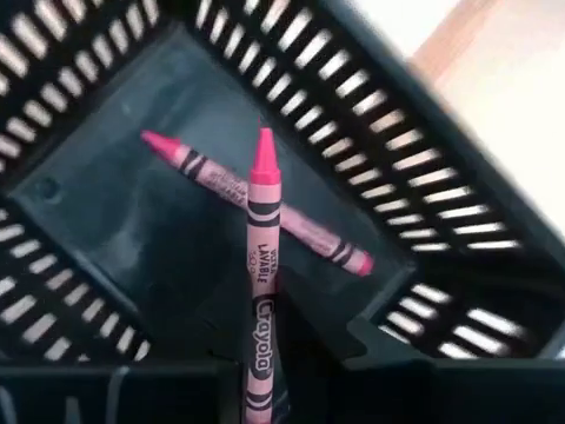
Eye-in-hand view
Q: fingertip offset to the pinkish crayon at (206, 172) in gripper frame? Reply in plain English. 0.018 m left, 0.024 m up and 0.030 m forward from the fingertips.
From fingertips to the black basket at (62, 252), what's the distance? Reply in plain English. Something like 0.068 m.
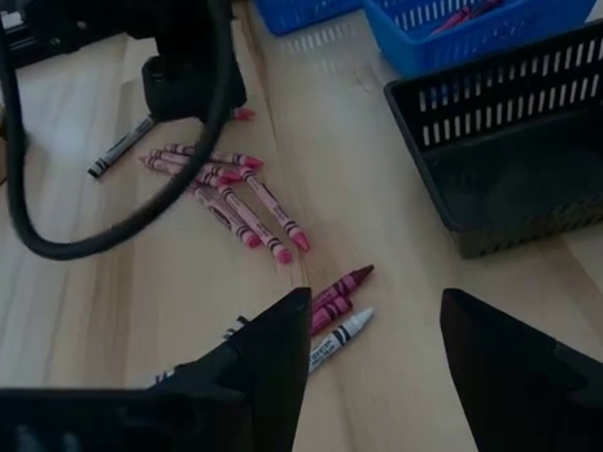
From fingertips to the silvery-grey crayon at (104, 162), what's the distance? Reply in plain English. Something like 0.318 m.
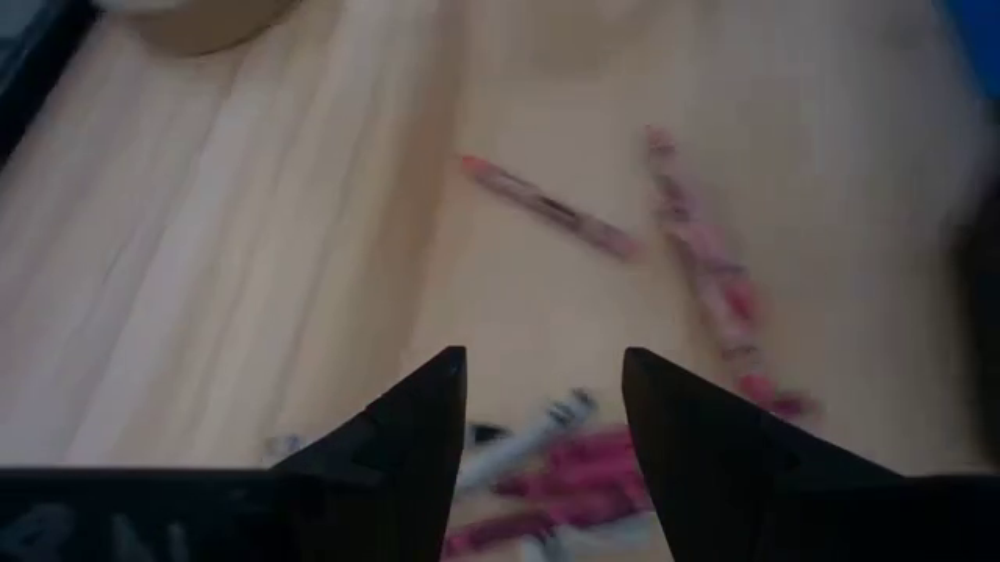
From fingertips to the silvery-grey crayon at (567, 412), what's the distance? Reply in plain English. Something like 0.075 m.
